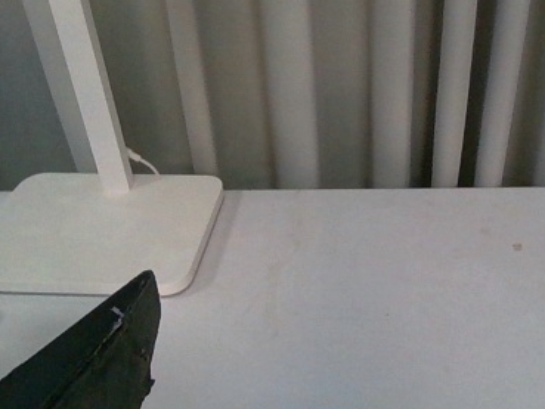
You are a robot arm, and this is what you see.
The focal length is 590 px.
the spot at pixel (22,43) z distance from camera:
62cm.
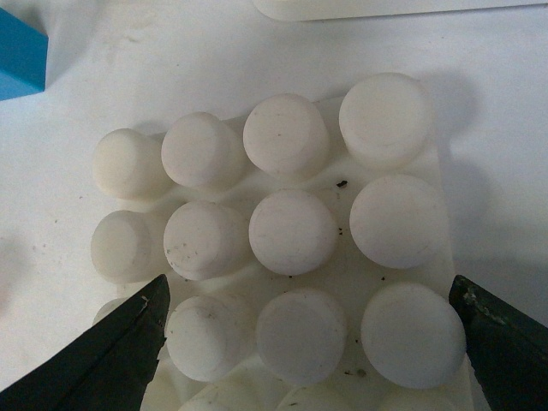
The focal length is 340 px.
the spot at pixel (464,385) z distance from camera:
9cm.
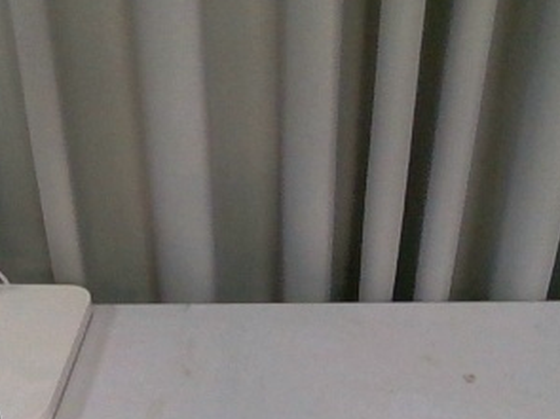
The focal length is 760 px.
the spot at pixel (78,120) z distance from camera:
59cm.
